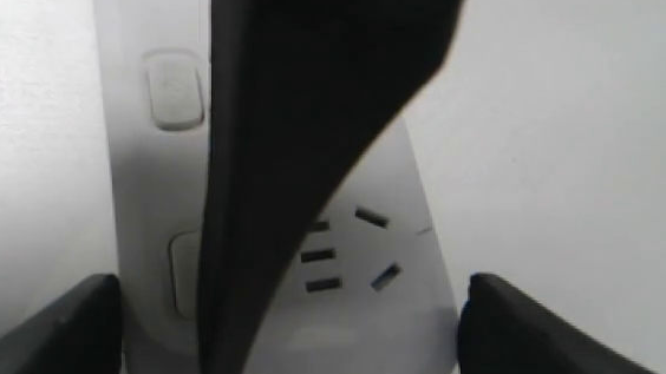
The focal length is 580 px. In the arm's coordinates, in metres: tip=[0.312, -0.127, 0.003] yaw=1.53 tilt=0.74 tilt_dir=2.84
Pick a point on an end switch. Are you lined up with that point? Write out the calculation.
End switch: pixel (182, 276)
Going straight down, the gripper lands at: (297, 341)
Offset right in the picture ≈ -0.024 m
Offset up in the picture ≈ 0.011 m
Picture right, in the arm's axes = (cos(yaw), sin(yaw)) = (cos(1.53), sin(1.53)) = (0.041, 0.999)
Picture up, in the arm's axes = (-sin(yaw), cos(yaw)) = (-0.999, 0.041)
Move = offset right × picture right + offset up × picture up = -0.024 × (0.041, 0.999) + 0.011 × (-0.999, 0.041) = (-0.012, -0.024) m
Target = tip + move = (0.312, -0.127) + (-0.012, -0.024) = (0.300, -0.151) m
Length of the move = √((-0.012)² + (-0.024)²) = 0.027 m
Lined up (within 0.02 m)? 0.027 ≥ 0.02, so no
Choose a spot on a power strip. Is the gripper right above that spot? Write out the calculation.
Power strip: pixel (386, 332)
Going straight down, the gripper lands at: (297, 341)
Offset right in the picture ≈ 0.016 m
Offset up in the picture ≈ 0.001 m
Picture right, in the arm's axes = (cos(yaw), sin(yaw)) = (cos(1.53), sin(1.53)) = (0.041, 0.999)
Picture up, in the arm's axes = (-sin(yaw), cos(yaw)) = (-0.999, 0.041)
Move = offset right × picture right + offset up × picture up = 0.016 × (0.041, 0.999) + 0.001 × (-0.999, 0.041) = (0.000, 0.016) m
Target = tip + move = (0.312, -0.127) + (0.000, 0.016) = (0.312, -0.111) m
Length of the move = √(0.000² + 0.016²) = 0.016 m
Lined up (within 0.02 m)? 0.016 < 0.02, so yes
